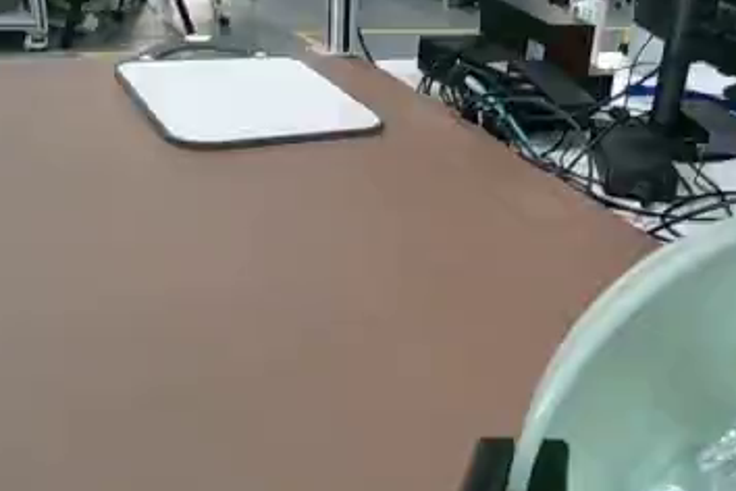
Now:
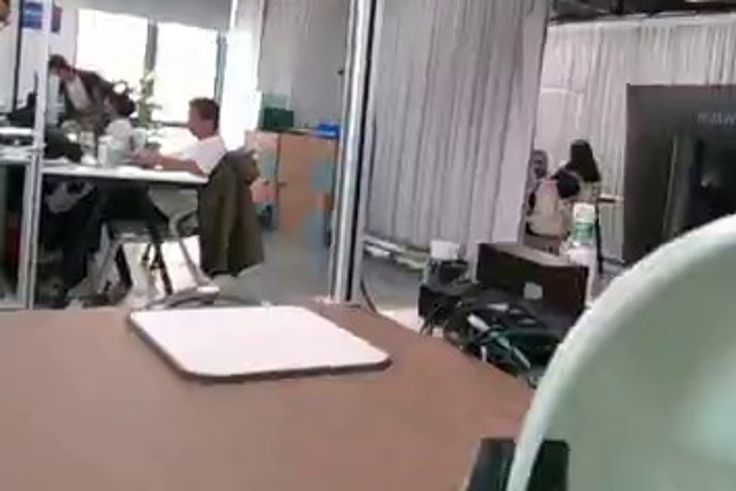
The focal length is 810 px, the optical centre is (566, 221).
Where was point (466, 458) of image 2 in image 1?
[448, 242]
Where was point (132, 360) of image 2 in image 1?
[119, 122]
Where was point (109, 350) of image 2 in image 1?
[97, 109]
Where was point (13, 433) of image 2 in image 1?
[1, 206]
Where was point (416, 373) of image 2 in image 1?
[410, 140]
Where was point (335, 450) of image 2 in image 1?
[318, 231]
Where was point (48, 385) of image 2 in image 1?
[35, 150]
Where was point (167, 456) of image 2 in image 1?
[151, 235]
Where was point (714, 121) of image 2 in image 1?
out of view
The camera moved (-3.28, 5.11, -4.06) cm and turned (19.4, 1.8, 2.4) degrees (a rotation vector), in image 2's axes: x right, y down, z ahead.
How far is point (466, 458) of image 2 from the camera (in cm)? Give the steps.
Match in image 1: (448, 242)
Lens distortion: small
Corrected for the turn = (448, 242) rotated by (-19.4, -1.8, -2.4) degrees = (419, 537)
Shift in y = 537 - 458 = 79 px
Pixels from centre = 537 - 221 = 316 px
Depth = (focal length * move down - pixels from centre * move ahead) / shift = (810 * 5.11 - 316 * (-4.06)) / 79 = (4139.1 - (-1282.96)) / 79 = 5422.06 / 79 = 68.6 cm
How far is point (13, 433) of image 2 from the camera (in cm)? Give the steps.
Match in image 1: (1, 206)
Lens distortion: too large to triangulate
Depth ≈ 64.1 cm
